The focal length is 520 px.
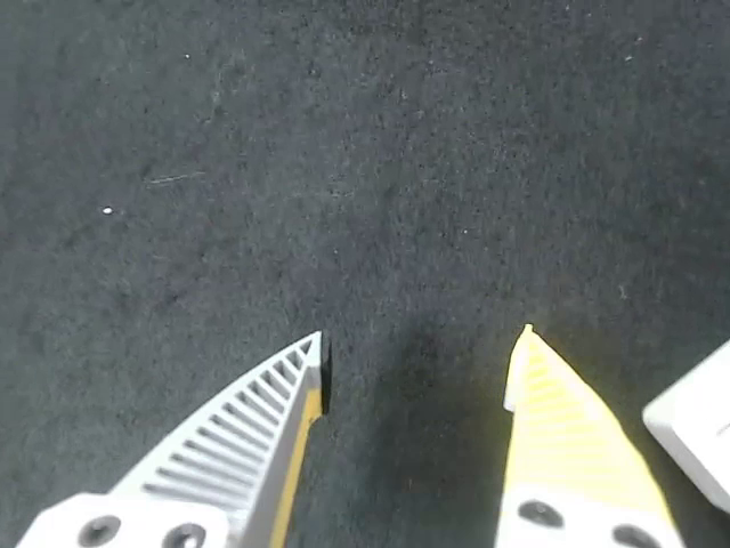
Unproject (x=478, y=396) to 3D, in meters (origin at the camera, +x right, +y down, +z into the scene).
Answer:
(0.035, 0.036, 0.145)

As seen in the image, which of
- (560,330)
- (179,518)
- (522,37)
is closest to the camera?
(179,518)

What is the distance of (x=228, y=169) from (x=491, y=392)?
10.6 cm

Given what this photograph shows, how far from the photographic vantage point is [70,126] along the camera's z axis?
18.0 centimetres

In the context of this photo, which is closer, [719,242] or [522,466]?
[522,466]

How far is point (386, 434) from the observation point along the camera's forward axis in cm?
14.6

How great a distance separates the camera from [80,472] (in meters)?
0.154

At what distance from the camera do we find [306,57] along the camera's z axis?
0.175m

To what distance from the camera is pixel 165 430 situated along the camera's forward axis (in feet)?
0.504

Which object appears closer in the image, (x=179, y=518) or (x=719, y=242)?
(x=179, y=518)

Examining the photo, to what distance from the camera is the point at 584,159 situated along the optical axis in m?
0.156

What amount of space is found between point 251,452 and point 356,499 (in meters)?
0.067

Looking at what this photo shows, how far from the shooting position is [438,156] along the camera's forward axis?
16.2 cm

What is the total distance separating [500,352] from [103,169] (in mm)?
141

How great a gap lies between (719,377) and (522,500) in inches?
3.46

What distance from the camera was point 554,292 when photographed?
0.149 meters

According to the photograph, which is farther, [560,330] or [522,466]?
[560,330]

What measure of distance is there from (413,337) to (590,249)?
0.057 metres

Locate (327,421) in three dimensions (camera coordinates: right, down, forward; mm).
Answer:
(-7, 44, 149)

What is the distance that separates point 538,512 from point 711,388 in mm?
84

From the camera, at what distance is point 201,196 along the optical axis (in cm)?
16.9

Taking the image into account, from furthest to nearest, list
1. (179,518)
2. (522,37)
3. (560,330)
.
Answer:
1. (522,37)
2. (560,330)
3. (179,518)

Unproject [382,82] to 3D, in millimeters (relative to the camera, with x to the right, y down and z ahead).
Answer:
(10, -60, 169)
